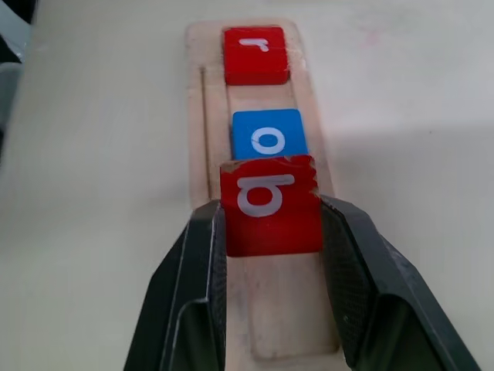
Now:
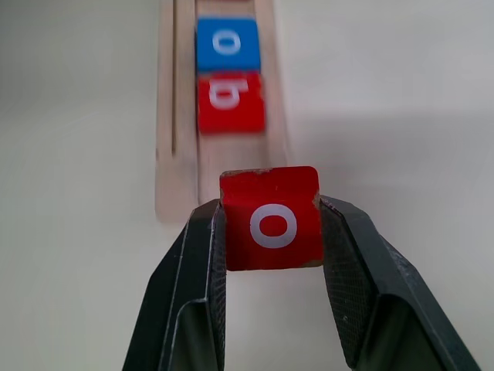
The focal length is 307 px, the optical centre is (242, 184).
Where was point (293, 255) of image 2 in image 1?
moved
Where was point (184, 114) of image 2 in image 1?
hidden
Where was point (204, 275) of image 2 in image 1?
on the gripper
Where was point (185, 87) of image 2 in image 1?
hidden
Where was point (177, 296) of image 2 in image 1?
on the gripper
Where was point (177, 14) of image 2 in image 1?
[207, 104]
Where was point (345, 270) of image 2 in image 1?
on the gripper
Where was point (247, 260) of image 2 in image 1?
moved
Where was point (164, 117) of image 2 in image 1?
hidden
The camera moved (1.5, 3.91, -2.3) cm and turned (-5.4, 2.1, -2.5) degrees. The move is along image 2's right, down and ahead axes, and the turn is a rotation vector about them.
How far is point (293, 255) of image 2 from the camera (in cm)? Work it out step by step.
Match in image 1: it moved, so can't triangulate
Estimated depth ≈ 9.3 cm
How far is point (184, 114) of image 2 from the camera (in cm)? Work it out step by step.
Match in image 1: hidden, so can't triangulate
Estimated depth ≈ 14.6 cm
